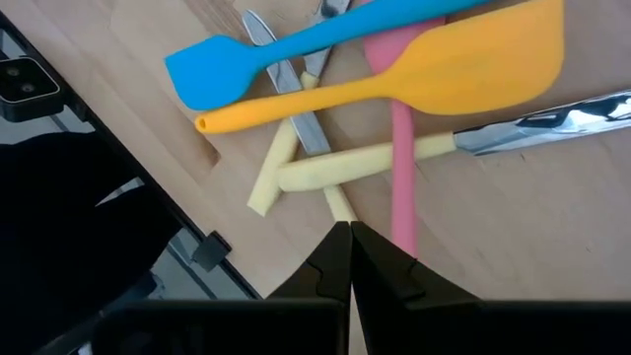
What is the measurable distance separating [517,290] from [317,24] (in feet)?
0.647

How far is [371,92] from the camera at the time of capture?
16.2 cm

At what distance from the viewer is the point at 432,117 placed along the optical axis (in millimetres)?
170

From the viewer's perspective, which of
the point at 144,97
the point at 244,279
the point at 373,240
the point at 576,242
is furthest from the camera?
the point at 244,279

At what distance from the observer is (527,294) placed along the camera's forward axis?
0.639ft

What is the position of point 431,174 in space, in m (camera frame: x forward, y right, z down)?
(0.186, 0.067, -0.003)

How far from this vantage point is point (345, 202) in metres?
0.215

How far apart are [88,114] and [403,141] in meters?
0.307

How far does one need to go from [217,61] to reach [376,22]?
97mm

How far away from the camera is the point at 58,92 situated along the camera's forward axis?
29.0cm

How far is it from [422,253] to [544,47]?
13.7 cm

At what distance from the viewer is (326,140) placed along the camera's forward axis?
0.199 meters

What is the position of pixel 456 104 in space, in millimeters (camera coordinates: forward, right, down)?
(146, 65, -35)

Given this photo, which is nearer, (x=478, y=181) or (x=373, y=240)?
(x=373, y=240)

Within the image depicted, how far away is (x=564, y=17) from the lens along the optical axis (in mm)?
133

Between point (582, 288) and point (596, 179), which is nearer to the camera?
point (596, 179)

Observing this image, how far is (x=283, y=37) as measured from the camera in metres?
0.172
